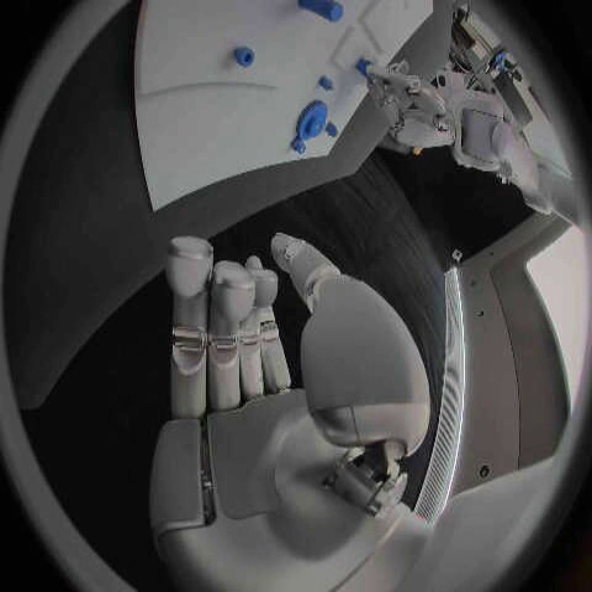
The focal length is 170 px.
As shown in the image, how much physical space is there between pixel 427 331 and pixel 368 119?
174.9cm

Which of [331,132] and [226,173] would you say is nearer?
[226,173]

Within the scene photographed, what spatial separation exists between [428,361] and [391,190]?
5.573ft

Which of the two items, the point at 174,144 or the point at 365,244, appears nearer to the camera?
the point at 174,144

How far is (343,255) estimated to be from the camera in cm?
99.9

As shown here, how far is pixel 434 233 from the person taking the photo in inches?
81.29

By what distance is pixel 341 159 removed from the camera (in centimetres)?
45.0

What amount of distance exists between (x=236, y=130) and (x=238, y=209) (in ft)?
0.490

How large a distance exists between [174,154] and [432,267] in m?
2.790

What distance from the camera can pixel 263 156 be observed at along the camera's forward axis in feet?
0.707

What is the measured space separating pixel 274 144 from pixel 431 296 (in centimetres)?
224.3

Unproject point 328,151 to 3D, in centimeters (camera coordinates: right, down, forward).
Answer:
(9.1, -28.1, 34.1)

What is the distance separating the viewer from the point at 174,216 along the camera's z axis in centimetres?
18.1

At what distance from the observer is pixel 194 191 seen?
7.11 inches

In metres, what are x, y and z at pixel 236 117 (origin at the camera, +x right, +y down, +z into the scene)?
(-0.059, -0.153, 0.134)

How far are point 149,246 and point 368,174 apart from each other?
198.3 centimetres

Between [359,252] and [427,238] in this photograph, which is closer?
[359,252]

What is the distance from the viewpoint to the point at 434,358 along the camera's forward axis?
1374 mm

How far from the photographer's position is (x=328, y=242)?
967 millimetres

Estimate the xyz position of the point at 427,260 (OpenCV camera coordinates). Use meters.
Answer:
(1.873, -0.377, 1.818)

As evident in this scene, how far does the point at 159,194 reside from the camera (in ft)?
0.436

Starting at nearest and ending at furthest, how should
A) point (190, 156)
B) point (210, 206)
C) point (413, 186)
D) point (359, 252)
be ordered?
point (190, 156), point (210, 206), point (359, 252), point (413, 186)

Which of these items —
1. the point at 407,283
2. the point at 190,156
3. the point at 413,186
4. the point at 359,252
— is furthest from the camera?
the point at 413,186
